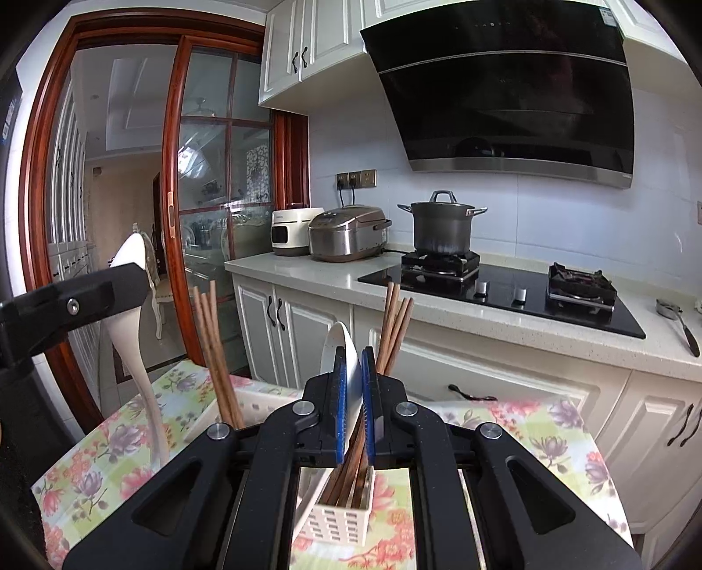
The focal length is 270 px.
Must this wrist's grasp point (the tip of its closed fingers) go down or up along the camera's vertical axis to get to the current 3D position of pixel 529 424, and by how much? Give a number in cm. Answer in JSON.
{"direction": "down", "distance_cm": 17.7}

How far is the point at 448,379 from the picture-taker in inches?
24.22

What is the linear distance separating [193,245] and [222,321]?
1.540 ft

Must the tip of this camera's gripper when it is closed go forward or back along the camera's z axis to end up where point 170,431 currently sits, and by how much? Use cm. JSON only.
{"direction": "forward", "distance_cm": 18.7}

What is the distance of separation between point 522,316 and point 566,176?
0.60m

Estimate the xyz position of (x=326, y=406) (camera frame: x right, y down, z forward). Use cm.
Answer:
(-0.9, 3.9, 8.4)

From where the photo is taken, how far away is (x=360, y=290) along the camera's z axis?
71.3 cm

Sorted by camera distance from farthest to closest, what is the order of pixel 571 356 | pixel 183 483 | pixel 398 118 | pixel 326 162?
pixel 326 162, pixel 398 118, pixel 571 356, pixel 183 483

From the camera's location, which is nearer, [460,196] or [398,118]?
[398,118]

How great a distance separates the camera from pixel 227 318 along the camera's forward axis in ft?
4.78

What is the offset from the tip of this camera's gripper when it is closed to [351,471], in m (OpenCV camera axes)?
(-0.002, 0.112, 0.056)

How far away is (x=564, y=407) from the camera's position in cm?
33.3

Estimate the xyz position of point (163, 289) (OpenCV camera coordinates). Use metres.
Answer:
(-1.806, -0.002, 2.128)

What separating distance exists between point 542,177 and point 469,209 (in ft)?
1.37

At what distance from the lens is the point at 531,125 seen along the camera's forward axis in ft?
2.02

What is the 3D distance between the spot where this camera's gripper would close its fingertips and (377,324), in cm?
59.4

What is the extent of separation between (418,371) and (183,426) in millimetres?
557

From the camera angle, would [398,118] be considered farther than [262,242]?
No

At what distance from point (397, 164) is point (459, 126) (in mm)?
415

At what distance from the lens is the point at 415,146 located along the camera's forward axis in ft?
3.08

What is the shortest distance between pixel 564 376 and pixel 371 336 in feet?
1.68

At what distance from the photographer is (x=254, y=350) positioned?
128.4cm

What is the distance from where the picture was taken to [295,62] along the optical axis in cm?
90.9

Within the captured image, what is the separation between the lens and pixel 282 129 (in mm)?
1408

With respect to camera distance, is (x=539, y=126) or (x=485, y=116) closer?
(x=539, y=126)

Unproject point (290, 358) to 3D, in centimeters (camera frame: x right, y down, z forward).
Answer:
(-25.6, 27.9, 106.5)

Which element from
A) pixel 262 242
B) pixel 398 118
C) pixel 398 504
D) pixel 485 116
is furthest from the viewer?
pixel 262 242
